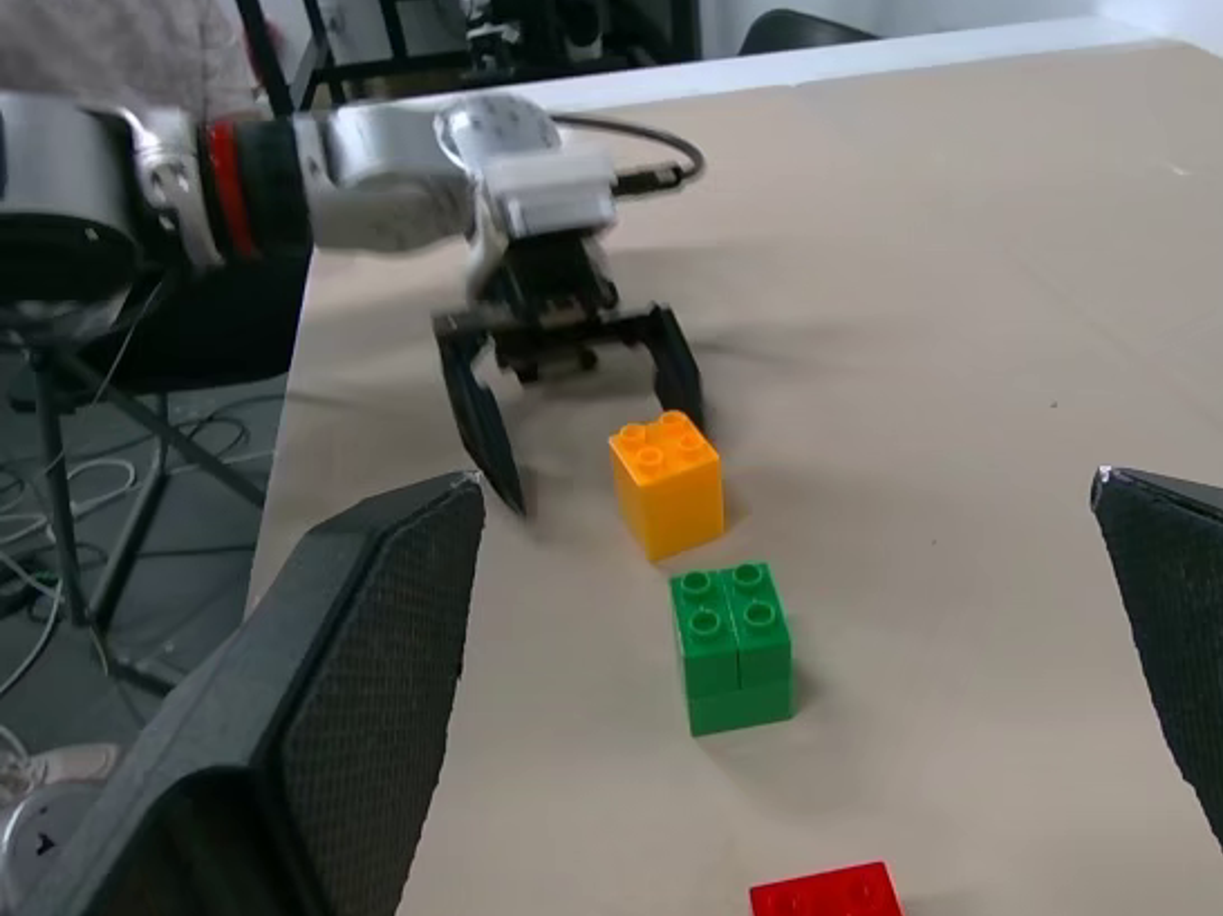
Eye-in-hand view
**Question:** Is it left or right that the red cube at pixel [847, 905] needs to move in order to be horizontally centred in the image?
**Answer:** Left.

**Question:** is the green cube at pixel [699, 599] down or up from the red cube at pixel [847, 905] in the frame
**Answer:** Up.

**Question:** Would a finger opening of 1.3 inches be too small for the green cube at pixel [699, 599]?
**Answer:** No.

